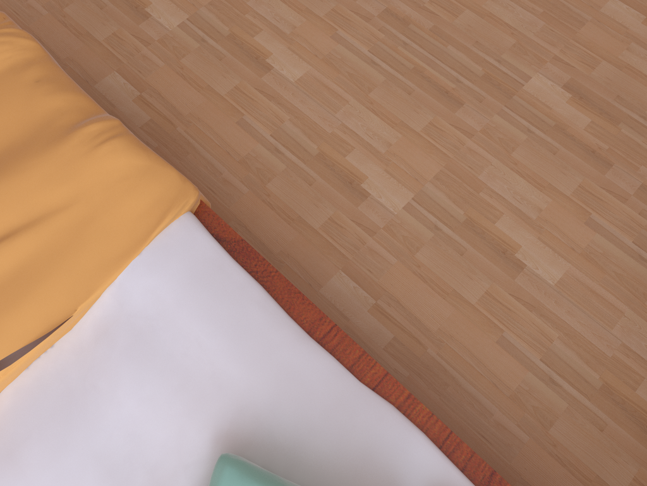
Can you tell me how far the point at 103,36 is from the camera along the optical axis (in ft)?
5.01

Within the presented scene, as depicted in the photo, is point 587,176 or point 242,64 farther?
point 242,64

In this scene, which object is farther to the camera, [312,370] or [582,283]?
[582,283]

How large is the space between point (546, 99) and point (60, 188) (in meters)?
1.17

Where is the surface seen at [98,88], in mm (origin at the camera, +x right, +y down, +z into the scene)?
(-585, -402, 1459)

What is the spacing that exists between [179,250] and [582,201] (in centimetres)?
95

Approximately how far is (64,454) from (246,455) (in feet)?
0.86

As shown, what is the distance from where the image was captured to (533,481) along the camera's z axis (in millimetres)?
1086

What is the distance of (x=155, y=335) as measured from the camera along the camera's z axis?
2.90ft

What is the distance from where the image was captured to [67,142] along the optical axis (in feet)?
3.22

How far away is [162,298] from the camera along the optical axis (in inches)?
35.6

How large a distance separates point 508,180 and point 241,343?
804 mm

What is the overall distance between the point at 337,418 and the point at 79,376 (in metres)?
0.41

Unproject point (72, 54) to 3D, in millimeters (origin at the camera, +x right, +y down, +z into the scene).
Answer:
(-672, -504, 1502)

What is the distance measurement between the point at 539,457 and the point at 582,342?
261 millimetres

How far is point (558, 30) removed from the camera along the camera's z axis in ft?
5.04

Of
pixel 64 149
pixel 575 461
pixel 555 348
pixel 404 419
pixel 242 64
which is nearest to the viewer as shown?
pixel 404 419

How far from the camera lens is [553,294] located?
4.05ft

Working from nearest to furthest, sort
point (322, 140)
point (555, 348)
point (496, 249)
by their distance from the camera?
point (555, 348), point (496, 249), point (322, 140)

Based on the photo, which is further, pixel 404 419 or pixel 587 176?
pixel 587 176

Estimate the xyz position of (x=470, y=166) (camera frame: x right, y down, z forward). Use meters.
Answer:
(0.36, -0.19, 1.36)

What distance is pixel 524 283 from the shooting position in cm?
125

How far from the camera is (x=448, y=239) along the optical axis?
50.7 inches
